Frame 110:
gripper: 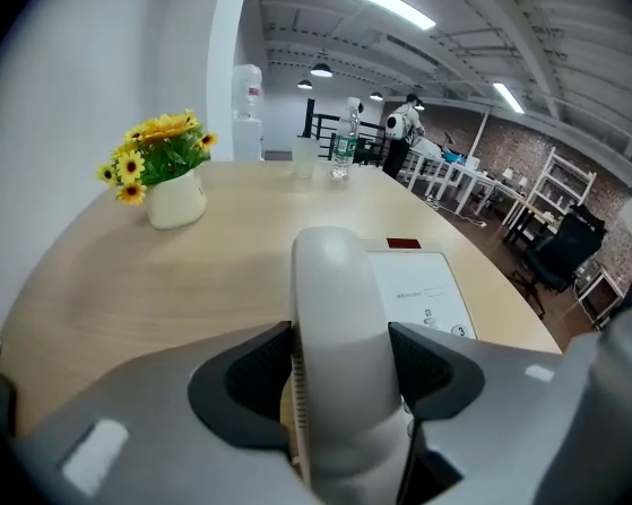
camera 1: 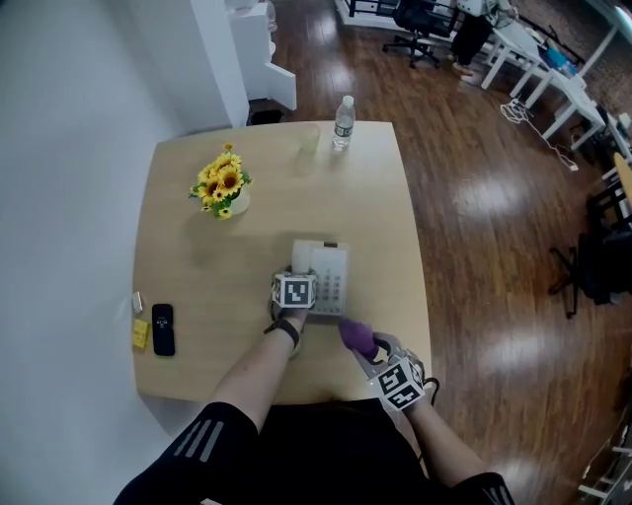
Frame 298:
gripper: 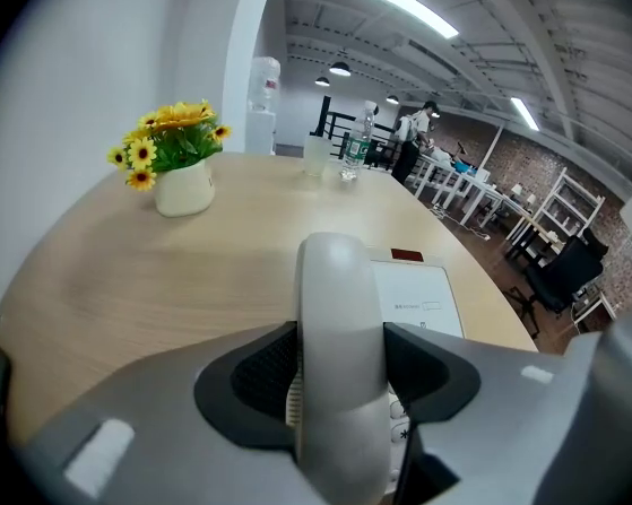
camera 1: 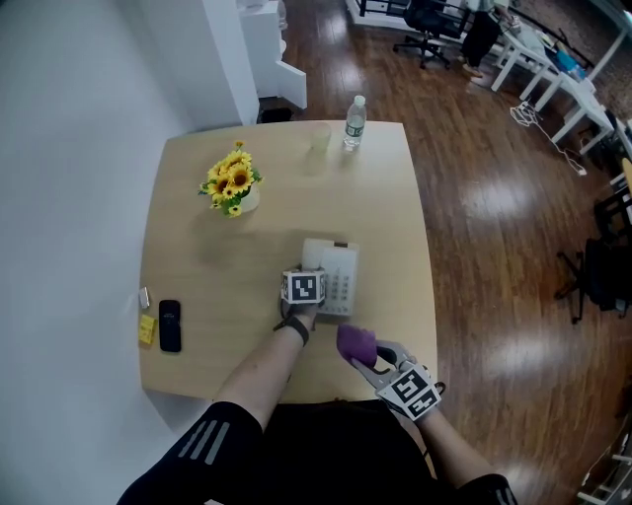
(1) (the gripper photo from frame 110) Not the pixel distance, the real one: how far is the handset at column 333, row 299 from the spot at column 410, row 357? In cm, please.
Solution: Around 4.7 cm.
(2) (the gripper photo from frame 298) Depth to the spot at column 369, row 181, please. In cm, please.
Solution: 51.2 cm, roughly.
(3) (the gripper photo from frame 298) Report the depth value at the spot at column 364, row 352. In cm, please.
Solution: The camera is 7.6 cm from the spot at column 364, row 352.
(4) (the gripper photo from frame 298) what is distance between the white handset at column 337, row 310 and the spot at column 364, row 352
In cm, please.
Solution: Best guess: 2.6 cm.
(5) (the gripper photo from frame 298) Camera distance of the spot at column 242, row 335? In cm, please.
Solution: 7.2 cm, roughly.
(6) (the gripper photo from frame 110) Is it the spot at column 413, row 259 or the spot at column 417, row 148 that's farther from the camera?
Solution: My answer is the spot at column 417, row 148.
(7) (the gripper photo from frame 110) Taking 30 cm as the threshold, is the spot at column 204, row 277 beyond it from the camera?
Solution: no
